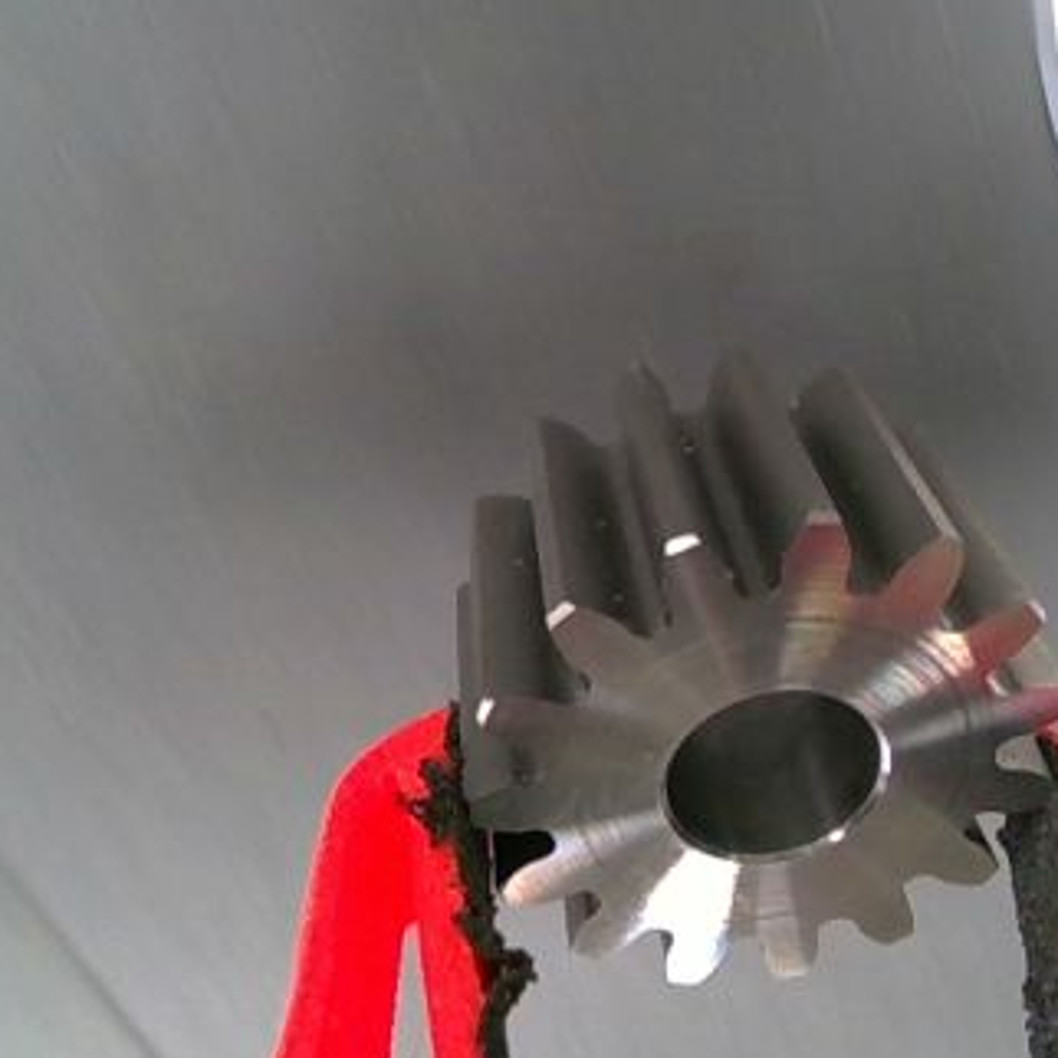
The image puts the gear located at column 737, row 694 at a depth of 3in.
